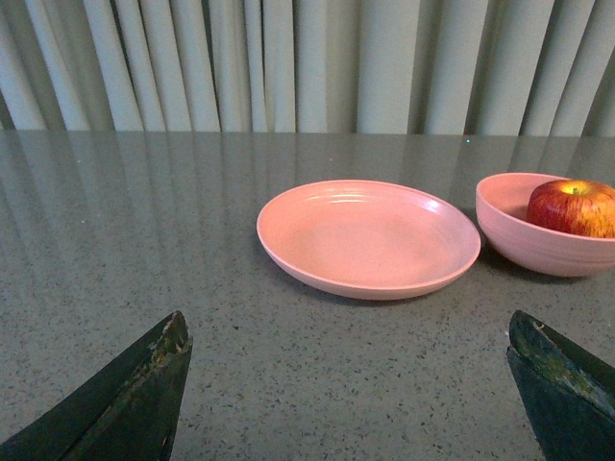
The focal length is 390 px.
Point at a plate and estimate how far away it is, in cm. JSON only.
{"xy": [367, 240], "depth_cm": 36.5}
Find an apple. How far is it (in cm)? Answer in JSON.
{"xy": [575, 207], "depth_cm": 30.7}
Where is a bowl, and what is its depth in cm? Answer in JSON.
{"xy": [538, 244], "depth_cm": 28.8}
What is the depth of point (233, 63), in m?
0.664
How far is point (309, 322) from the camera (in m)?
0.275
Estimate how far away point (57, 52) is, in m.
0.649
